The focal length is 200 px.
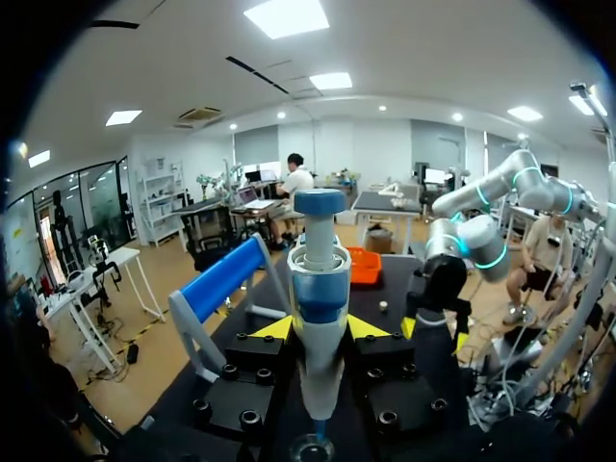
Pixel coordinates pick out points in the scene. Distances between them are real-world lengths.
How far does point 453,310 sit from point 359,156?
531.7cm

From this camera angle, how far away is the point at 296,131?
205.66 inches

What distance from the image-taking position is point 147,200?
3.068 metres

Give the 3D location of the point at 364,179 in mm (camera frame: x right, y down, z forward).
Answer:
(1210, -1627, 5146)

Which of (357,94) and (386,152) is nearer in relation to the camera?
(357,94)

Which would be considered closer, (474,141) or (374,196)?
(374,196)

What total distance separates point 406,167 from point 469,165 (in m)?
1.954

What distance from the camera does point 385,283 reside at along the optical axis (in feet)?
2.461

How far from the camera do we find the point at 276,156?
5.639 m

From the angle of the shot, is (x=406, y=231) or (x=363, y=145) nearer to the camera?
(x=406, y=231)

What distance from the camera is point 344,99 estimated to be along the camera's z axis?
3.275m

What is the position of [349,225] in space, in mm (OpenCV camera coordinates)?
(601, -294, 3886)

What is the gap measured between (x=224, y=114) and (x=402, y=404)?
16.274 feet

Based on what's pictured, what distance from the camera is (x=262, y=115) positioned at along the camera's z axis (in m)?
4.084

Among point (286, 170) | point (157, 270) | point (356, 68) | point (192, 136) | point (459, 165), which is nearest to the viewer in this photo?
point (459, 165)

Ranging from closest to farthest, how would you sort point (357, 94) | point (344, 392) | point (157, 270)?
point (344, 392), point (157, 270), point (357, 94)

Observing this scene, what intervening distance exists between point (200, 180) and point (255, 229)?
3.807ft

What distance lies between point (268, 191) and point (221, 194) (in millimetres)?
2638

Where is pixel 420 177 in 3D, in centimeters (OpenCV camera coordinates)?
(261.8, -163.8, 463.7)

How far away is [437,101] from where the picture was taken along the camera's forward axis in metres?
2.746

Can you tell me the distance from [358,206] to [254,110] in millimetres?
3327

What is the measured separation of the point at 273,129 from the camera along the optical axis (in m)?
5.357

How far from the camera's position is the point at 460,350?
1093mm
